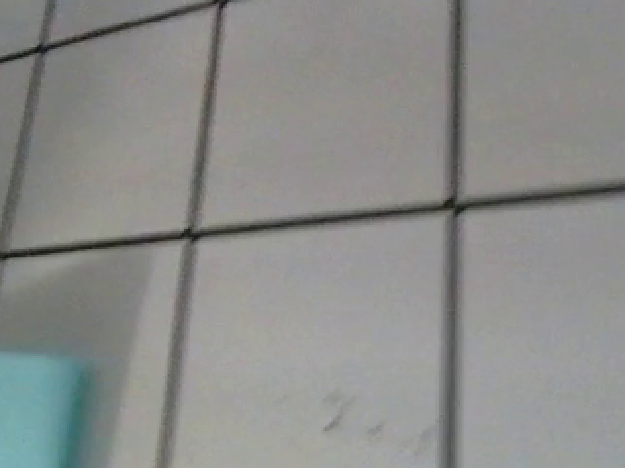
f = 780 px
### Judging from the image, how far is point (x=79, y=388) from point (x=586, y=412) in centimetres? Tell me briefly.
Just about 18.1cm.

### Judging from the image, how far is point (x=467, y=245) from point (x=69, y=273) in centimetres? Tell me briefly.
Just about 16.2cm.

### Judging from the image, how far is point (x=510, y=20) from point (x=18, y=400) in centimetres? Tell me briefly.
Just about 22.7cm.

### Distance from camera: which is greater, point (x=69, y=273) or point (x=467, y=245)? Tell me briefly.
The farther one is point (x=69, y=273).

